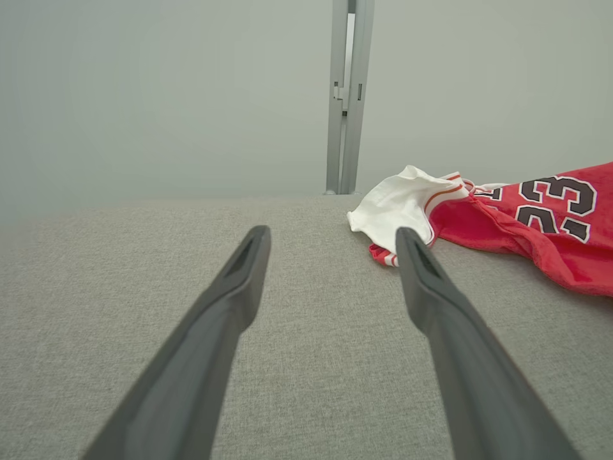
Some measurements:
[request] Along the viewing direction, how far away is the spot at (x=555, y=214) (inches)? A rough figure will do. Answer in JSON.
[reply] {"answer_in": 13}
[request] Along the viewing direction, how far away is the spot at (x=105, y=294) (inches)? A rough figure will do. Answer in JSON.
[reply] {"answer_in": 11}
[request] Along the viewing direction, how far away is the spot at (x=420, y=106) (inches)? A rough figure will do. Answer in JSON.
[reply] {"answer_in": 28}
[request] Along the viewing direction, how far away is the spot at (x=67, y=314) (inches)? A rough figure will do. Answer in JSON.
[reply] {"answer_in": 10}
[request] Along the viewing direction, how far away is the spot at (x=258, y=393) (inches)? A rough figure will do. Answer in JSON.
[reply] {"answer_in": 8}
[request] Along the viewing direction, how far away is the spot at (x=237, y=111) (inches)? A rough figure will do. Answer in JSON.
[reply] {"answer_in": 27}
